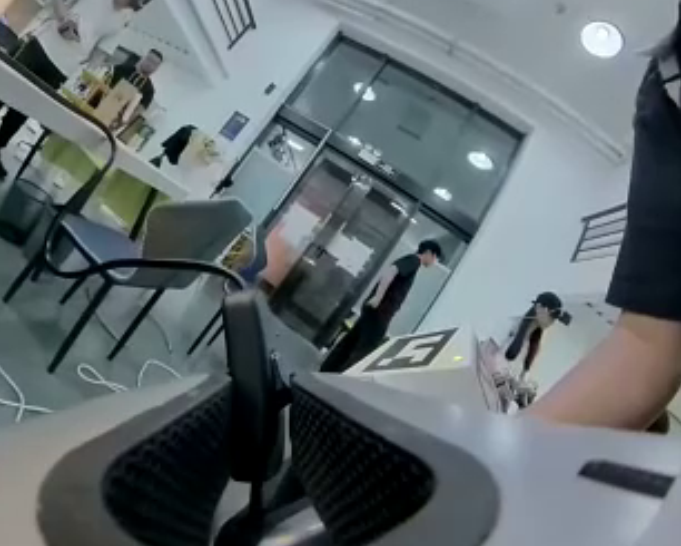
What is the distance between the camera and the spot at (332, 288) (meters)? 4.71
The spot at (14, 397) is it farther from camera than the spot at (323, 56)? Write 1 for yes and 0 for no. 0
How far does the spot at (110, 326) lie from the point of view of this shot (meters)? 1.33
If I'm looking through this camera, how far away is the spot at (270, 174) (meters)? 4.75
